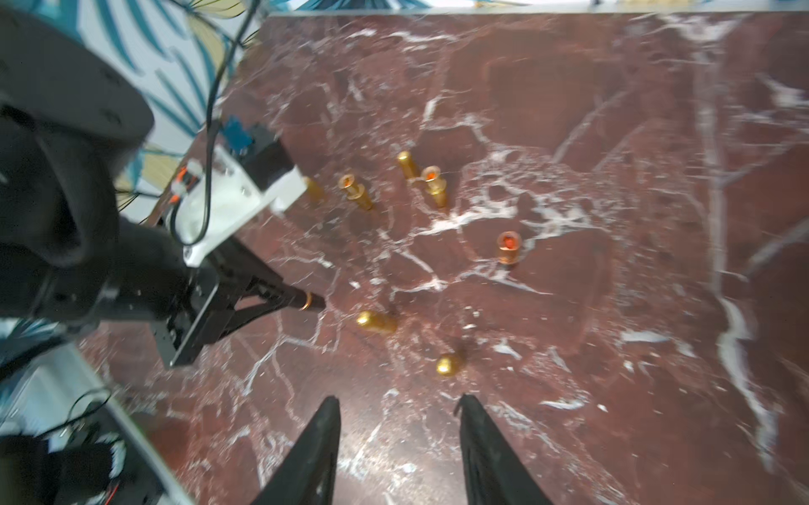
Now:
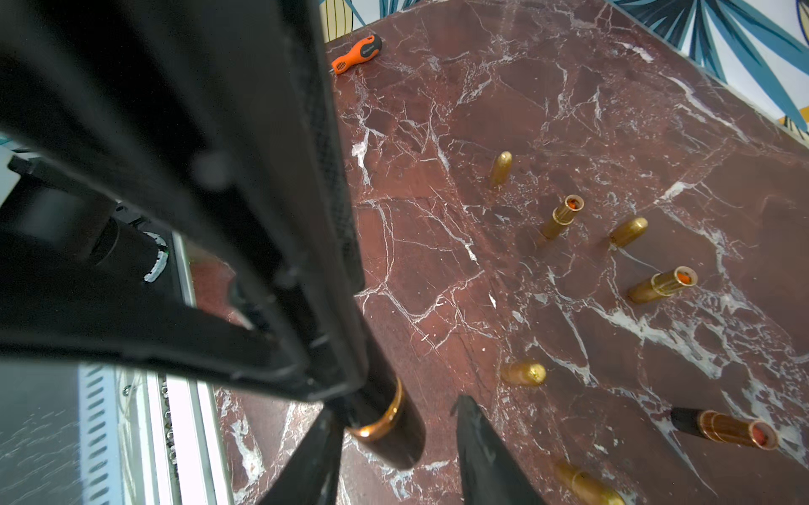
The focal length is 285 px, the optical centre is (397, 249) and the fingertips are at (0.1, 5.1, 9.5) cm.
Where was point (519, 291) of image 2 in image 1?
[368, 262]
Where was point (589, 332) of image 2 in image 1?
[424, 252]
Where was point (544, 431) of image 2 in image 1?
[429, 346]
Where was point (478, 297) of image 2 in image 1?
[345, 289]
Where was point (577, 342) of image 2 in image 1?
[420, 266]
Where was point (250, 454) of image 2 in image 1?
out of view
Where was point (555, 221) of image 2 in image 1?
[353, 198]
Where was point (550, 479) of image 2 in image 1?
[448, 376]
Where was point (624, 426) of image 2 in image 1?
[476, 297]
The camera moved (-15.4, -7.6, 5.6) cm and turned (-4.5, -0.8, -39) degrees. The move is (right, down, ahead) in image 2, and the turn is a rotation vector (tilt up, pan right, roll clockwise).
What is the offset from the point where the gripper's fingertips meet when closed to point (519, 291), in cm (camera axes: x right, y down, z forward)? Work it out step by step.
In image 1: (368, 262)
Lens distortion: small
With the camera's turn undone = (368, 262) rotated by (4.5, 0.8, 39) degrees = (377, 221)
Disparity in x = 377 - 519 = -142 px
Pixels from centre = 377 - 397 = -20 px
Depth = (focal length · move right - pixels from centre · move ahead) / disparity = (285 · (-15.4) - (-20) · 5.6) / (-142) = (-4389 - (-112)) / (-142) = -4277 / (-142) = 30.1 cm
Right of the camera ≈ 13.0 cm
Down from the camera ≈ 4.1 cm
From the fingertips = (right, down, depth) - fingertips = (13.0, 4.1, 30.1) - (0.1, 5.1, 9.5) = (12.9, -1.0, 20.6) cm
Would the fingertips close on that exact spot? no
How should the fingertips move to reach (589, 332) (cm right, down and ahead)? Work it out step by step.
In image 1: (424, 252)
Lens distortion: small
With the camera's turn undone = (424, 252) rotated by (4.5, 0.8, 39) degrees = (427, 249)
Disparity in x = 427 - 589 = -162 px
Pixels from centre = 427 - 397 = 30 px
Depth = (focal length · move right - pixels from centre · move ahead) / disparity = (285 · (-15.4) - 30 · 5.6) / (-162) = (-4389 - 168) / (-162) = -4557 / (-162) = 28.1 cm
Right of the camera ≈ 19.1 cm
Down from the camera ≈ 7.7 cm
From the fingertips = (right, down, depth) - fingertips = (19.1, 7.7, 28.1) - (0.1, 5.1, 9.5) = (19.0, 2.6, 18.6) cm
Would the fingertips close on that exact spot? no
